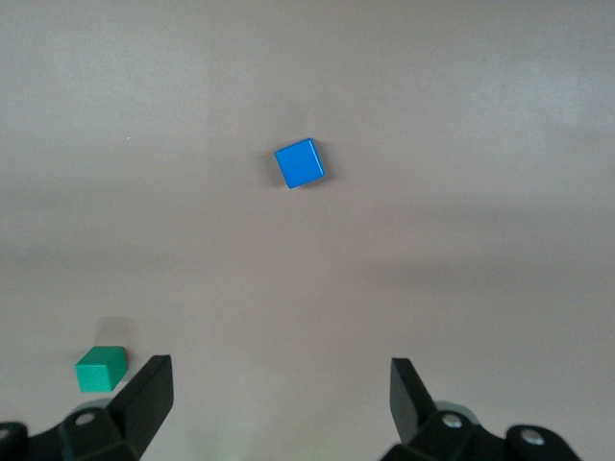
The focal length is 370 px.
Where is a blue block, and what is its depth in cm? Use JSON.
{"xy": [300, 162], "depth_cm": 46.5}
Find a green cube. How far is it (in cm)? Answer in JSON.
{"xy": [102, 368], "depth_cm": 54.9}
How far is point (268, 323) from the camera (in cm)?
57.8
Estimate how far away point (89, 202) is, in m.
0.528
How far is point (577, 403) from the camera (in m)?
0.615
